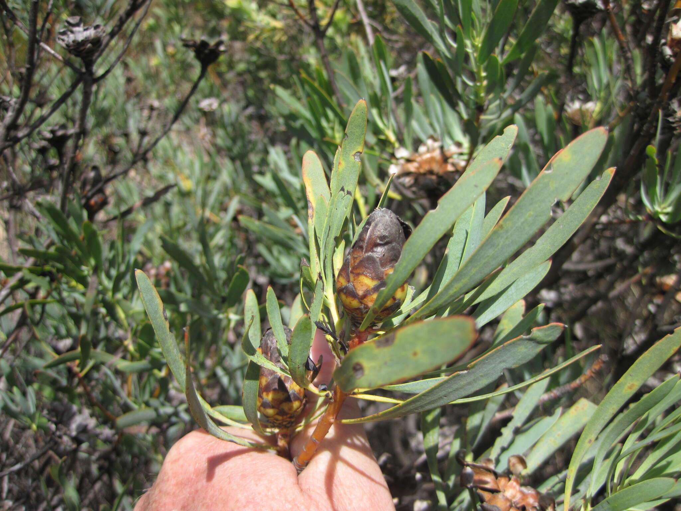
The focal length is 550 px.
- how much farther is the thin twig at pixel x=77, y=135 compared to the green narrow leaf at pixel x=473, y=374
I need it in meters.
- Around 0.197 m deeper.
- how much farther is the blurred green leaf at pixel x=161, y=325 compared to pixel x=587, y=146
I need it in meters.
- Around 0.032 m deeper.
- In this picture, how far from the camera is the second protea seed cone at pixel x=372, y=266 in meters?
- Roughly 0.202 m from the viewpoint.
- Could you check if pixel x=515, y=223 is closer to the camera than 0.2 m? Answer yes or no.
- Yes.
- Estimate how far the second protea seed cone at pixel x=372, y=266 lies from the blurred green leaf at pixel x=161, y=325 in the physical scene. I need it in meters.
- approx 0.080 m
